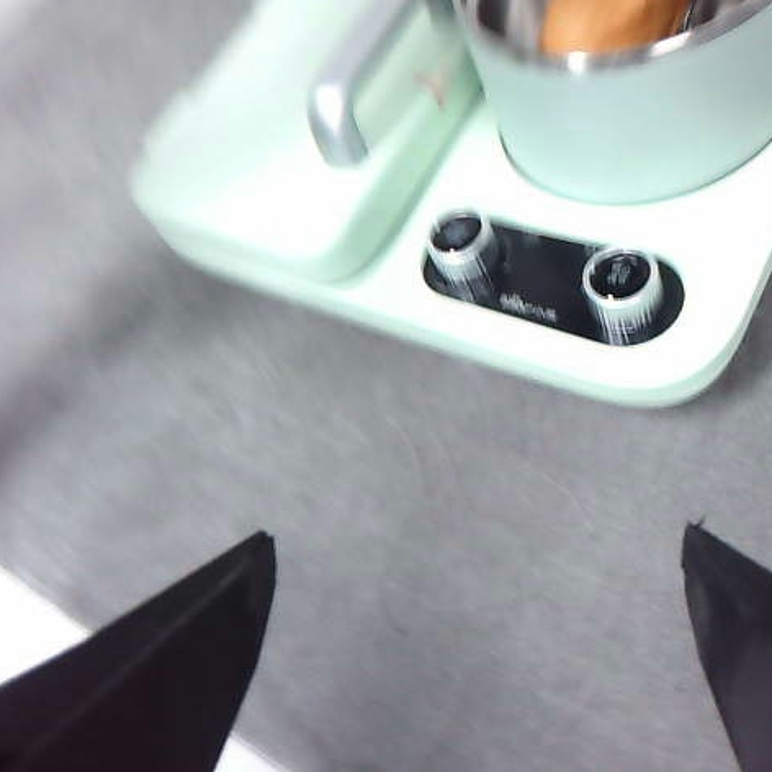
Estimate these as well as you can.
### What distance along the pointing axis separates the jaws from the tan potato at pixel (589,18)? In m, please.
Roughly 0.24 m.

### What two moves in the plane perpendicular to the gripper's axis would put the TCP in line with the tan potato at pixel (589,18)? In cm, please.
5 cm to the right / 10 cm up.

